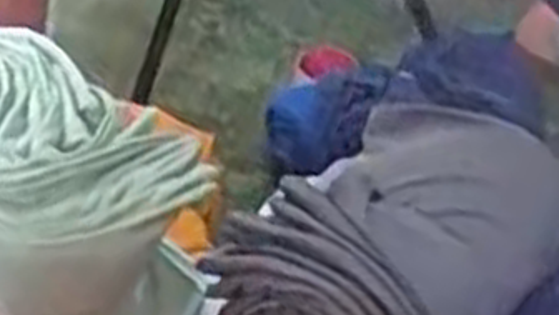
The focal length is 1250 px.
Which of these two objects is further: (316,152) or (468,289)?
(316,152)

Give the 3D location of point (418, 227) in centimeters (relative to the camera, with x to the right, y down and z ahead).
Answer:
(11.7, 5.9, 104.4)

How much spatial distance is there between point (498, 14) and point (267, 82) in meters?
0.34

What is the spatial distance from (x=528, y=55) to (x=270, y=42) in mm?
379

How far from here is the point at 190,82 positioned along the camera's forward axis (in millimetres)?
1752

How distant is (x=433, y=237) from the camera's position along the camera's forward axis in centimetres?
104.2

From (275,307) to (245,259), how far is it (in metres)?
0.05

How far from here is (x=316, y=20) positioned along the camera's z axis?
1.95 m

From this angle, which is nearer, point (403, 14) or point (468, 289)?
point (468, 289)

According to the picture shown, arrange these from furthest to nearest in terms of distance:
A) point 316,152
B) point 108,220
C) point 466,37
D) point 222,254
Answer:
point 466,37
point 316,152
point 222,254
point 108,220

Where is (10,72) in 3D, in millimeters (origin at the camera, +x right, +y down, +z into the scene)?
(-210, -66, 981)

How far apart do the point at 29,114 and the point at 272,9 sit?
93.4 centimetres

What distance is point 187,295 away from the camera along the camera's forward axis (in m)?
1.11

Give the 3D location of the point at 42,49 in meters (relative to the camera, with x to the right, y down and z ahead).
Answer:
(-0.187, -0.085, 0.992)

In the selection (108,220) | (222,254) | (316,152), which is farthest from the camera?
(316,152)

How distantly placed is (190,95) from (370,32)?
30.8 centimetres

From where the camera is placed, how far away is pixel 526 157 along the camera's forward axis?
43.45 inches

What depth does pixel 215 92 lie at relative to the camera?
1718 mm

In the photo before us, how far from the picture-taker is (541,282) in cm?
101.9

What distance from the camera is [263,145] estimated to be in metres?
1.59

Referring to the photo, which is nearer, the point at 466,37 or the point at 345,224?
the point at 345,224

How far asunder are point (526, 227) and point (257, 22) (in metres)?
0.90

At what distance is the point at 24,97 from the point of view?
97.8 cm
